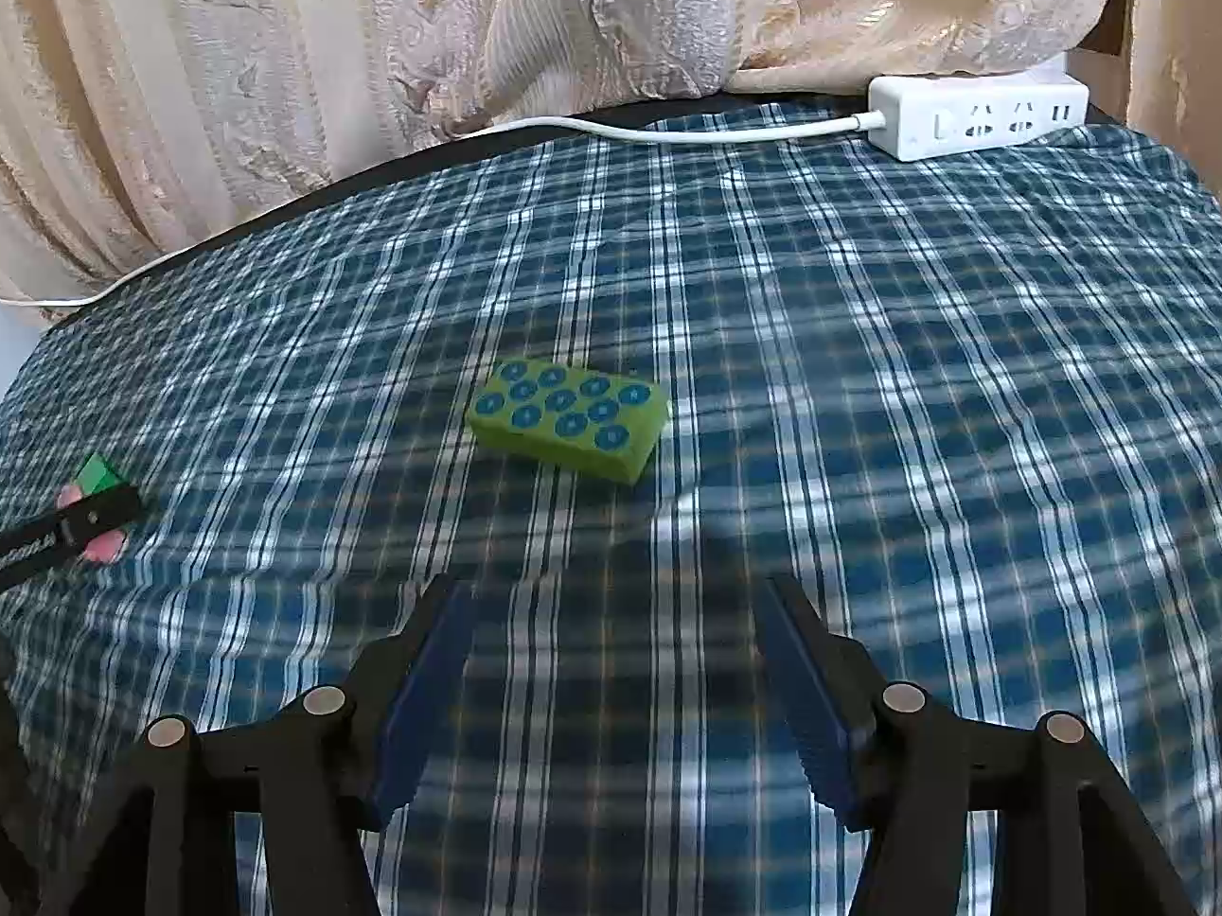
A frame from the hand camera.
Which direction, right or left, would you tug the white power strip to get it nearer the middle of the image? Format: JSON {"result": "left"}
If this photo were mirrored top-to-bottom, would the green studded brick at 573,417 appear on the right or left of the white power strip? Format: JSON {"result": "left"}
